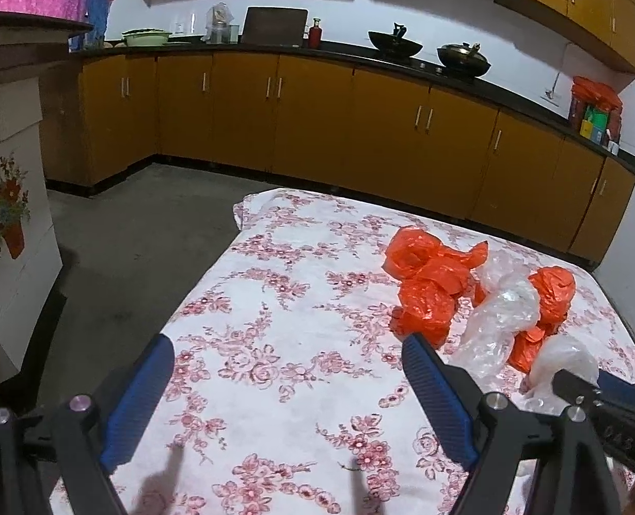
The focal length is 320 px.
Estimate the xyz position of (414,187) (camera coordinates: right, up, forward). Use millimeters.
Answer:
(508, 362, 1574)

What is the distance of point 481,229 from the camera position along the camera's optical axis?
64.82 inches

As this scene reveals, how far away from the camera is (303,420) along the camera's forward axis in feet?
0.541

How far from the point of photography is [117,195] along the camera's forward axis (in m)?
1.373

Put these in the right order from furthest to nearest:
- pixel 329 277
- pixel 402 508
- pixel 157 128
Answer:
pixel 157 128 → pixel 329 277 → pixel 402 508

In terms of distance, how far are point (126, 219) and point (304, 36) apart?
1.553m

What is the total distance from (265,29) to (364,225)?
1.949 metres

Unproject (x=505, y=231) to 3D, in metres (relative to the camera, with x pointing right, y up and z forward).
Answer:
(1.081, 0.146, 1.583)

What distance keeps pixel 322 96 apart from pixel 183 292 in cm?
111.5

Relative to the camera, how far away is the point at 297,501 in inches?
4.84

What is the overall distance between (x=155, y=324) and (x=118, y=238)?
512 mm

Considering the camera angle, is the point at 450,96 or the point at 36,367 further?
the point at 450,96

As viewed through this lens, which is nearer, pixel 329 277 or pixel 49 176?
pixel 329 277

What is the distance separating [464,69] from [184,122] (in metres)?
1.607

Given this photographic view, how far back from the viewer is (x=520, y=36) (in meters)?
1.378

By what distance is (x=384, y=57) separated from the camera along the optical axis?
147.5 centimetres

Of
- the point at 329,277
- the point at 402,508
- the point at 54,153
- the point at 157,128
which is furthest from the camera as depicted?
the point at 157,128

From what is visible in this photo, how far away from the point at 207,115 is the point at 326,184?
0.766 meters

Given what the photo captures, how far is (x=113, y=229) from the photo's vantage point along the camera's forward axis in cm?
112.6

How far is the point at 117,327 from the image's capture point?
0.746m

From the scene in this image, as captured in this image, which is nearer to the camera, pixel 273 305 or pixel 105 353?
pixel 273 305

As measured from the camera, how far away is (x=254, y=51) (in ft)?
4.375

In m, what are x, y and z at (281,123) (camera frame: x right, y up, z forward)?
(-0.177, 0.686, 1.519)
